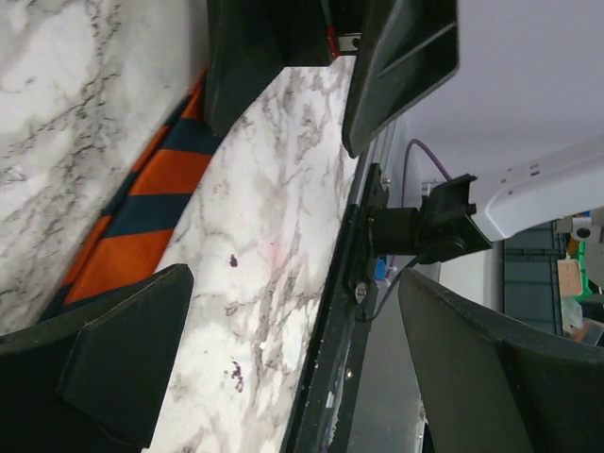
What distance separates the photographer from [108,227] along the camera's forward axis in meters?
0.17

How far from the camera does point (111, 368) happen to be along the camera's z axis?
0.298ft

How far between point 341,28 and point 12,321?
0.22 metres

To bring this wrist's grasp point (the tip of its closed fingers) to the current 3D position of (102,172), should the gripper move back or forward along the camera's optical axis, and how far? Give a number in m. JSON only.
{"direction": "forward", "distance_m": 0.028}

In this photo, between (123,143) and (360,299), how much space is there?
0.34m

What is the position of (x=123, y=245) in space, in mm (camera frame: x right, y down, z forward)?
(-86, 7, 175)

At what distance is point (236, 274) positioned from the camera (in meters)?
0.26

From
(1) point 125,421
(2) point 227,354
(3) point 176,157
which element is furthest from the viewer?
(2) point 227,354

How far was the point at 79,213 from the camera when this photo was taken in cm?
16.7

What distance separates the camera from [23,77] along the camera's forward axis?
148mm

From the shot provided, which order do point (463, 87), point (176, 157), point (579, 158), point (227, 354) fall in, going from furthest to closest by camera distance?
point (463, 87), point (579, 158), point (227, 354), point (176, 157)

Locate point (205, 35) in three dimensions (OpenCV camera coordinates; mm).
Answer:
(-65, -127, 238)

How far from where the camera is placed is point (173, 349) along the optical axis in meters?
0.13

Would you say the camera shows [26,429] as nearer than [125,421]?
Yes

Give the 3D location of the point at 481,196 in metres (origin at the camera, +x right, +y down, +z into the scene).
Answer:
(0.186, -0.036, 0.385)

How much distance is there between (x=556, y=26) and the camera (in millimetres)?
498

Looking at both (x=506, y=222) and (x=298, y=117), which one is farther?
(x=506, y=222)

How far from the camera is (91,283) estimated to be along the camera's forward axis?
0.528ft

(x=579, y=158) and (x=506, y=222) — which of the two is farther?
(x=506, y=222)

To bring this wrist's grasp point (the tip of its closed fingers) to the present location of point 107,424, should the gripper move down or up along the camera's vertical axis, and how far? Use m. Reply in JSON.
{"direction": "down", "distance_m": 0.028}

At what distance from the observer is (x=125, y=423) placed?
0.10 m

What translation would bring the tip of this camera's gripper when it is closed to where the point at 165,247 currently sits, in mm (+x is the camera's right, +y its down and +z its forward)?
(-69, -10, 51)

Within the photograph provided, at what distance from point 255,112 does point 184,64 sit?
0.07 m

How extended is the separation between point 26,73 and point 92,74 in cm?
2.9

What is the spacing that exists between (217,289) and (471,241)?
289mm

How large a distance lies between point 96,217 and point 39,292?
0.132 ft

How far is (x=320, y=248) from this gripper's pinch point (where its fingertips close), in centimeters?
23.4
